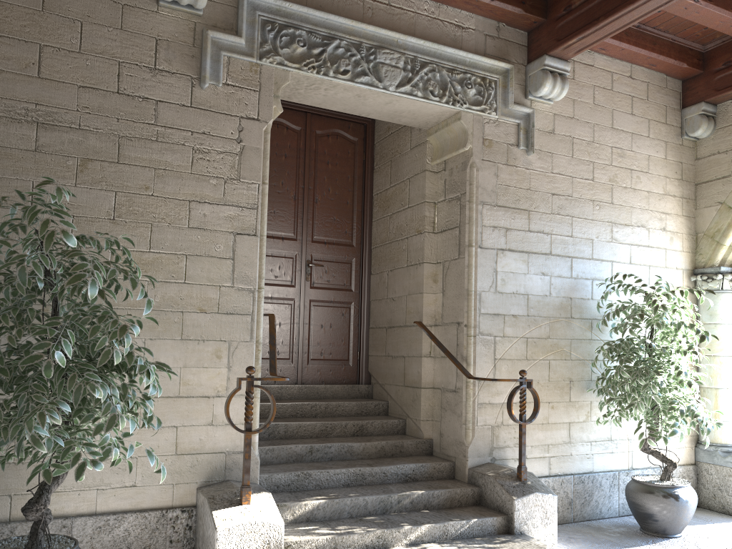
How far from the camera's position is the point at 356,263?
4810 millimetres

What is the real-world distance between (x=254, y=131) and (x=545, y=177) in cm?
194

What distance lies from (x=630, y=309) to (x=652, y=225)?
2.16 ft

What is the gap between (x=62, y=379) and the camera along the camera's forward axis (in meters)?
2.09

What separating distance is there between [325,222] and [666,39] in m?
2.73

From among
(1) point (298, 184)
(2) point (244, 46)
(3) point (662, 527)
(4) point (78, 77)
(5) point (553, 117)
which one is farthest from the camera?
(1) point (298, 184)

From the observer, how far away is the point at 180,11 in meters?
3.13

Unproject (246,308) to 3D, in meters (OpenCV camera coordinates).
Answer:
(-0.60, 0.02, 3.20)

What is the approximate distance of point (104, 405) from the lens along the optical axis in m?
2.12

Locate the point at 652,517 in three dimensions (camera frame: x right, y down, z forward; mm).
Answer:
(1701, 1271, 3762)

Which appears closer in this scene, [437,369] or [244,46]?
[244,46]

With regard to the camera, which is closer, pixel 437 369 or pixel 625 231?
pixel 437 369

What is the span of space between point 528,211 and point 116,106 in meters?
2.48

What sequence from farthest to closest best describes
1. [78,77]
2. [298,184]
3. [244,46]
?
[298,184], [244,46], [78,77]

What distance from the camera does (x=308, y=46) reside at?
3.41 metres

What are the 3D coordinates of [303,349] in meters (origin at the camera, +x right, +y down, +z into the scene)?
(-0.45, 0.33, 4.58)

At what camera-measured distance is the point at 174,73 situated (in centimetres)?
310

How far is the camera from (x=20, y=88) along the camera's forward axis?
2.80 metres

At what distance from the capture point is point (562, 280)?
4.14 metres

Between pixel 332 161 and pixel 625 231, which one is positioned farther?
pixel 332 161

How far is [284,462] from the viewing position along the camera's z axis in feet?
11.9

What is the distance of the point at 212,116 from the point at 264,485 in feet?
6.27

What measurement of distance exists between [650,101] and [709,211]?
0.92 meters
